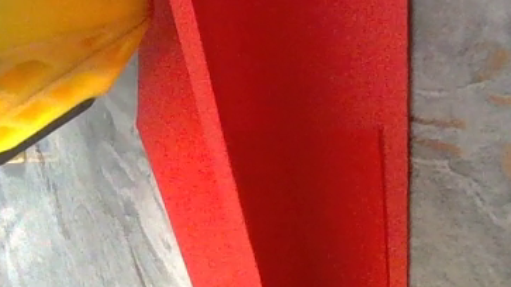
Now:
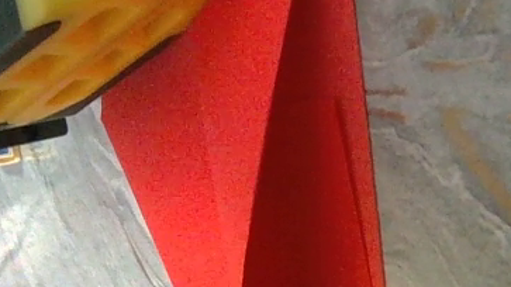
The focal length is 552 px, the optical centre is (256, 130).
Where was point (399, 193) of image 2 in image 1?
[444, 228]
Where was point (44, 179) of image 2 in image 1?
[47, 182]
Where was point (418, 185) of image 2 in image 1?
[467, 221]
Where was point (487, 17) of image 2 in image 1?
out of view
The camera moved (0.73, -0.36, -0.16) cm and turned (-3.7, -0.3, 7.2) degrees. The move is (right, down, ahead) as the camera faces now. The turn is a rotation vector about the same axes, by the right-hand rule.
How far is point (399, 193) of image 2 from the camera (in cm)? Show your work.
Match in image 1: (444, 228)
Lens distortion: small
Without the rotation = (444, 228) rotated by (3.7, 0.3, -7.2) degrees = (454, 168)
Shift in x = 454 - 399 = 55 px
Pixels from centre = 454 - 256 = 198 px
Depth = (focal length · move right - pixels from centre · move ahead) / shift = (552 · 0.73 - 198 · (-0.16)) / 55 = (402.96 - (-31.68)) / 55 = 434.64 / 55 = 7.9 cm
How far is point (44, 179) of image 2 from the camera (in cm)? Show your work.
Match in image 1: (47, 182)
Lens distortion: small
Without the rotation = (47, 182) rotated by (3.7, 0.3, -7.2) degrees = (57, 172)
Shift in x = 57 - 44 = 13 px
Pixels from centre = 57 - 256 = -199 px
Depth = (focal length · move right - pixels from centre · move ahead) / shift = (552 · 0.73 - (-199) · (-0.16)) / 13 = (402.96 - 31.84) / 13 = 371.12 / 13 = 28.5 cm
